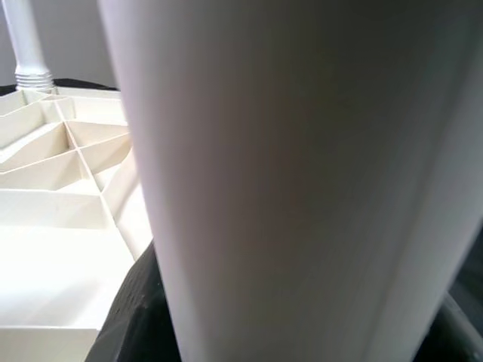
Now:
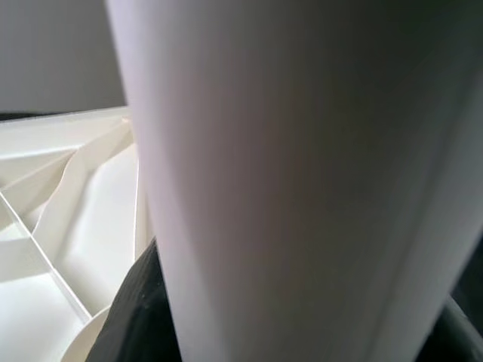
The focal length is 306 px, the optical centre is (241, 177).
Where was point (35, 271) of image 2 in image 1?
[102, 225]
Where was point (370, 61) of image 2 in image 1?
out of view
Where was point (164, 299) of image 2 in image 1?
on the gripper
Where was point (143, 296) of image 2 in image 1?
on the gripper
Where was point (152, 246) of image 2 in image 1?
on the gripper
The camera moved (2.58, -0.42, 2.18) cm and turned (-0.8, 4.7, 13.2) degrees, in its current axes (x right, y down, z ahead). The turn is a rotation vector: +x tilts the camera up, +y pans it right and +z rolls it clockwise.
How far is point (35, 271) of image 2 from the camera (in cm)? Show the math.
In image 1: (102, 225)
Lens distortion: small
Corrected for the turn = (102, 225) rotated by (0.8, -4.7, -13.2) degrees = (86, 257)
Shift in x = 86 − 35 = 51 px
Pixels from centre = 86 − 241 = -155 px
Depth = (focal length × move right − pixels from centre × move ahead) / shift = (306 × 2.58 − (-155) × 2.18) / 51 = (789.48 − (-337.9)) / 51 = 1127.38 / 51 = 22.1 cm
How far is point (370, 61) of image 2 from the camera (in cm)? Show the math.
In image 1: out of view, so can't triangulate
Depth ≈ 4.1 cm
